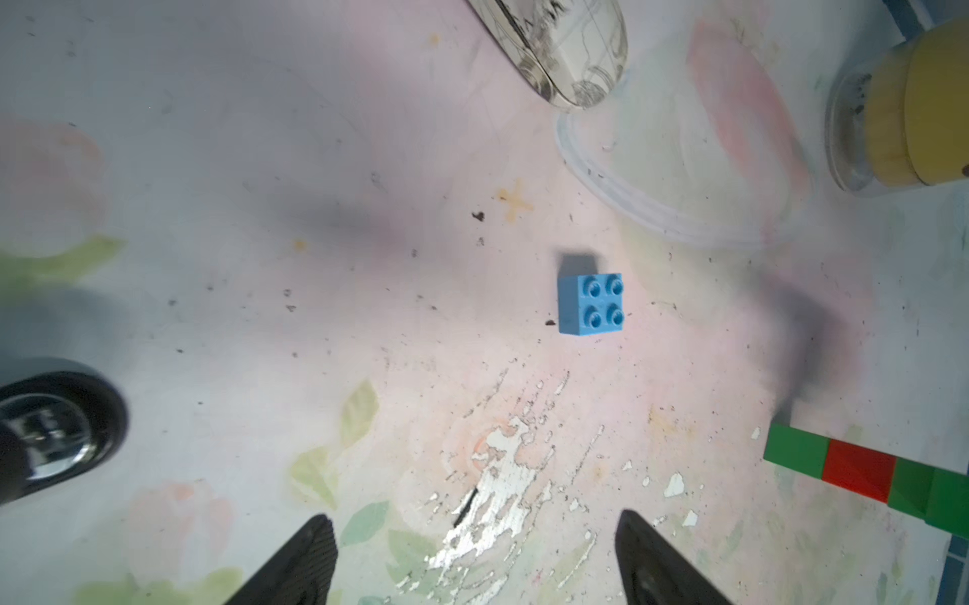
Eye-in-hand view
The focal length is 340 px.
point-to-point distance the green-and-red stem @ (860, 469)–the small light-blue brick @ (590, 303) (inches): 9.5
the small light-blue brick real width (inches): 1.5
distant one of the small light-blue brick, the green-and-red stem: green-and-red stem
